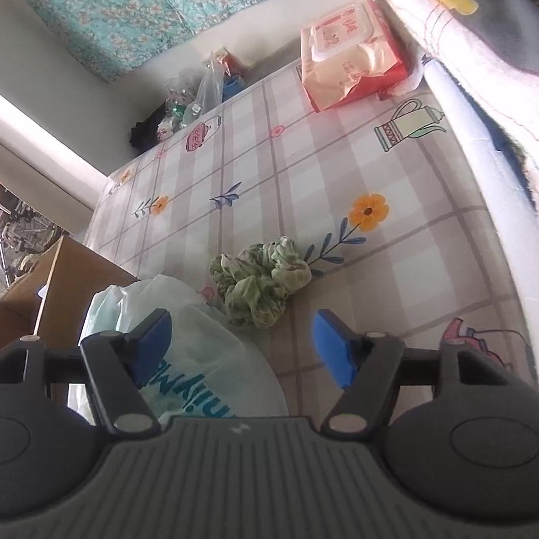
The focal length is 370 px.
The green cloth at pixel column 255, row 282 or the plastic bag at pixel column 212, row 372: which one is farther away from the camera?
the green cloth
Would you say the green cloth at pixel column 255, row 282 is wider than 3.5 centimetres? Reply YES or NO.
YES
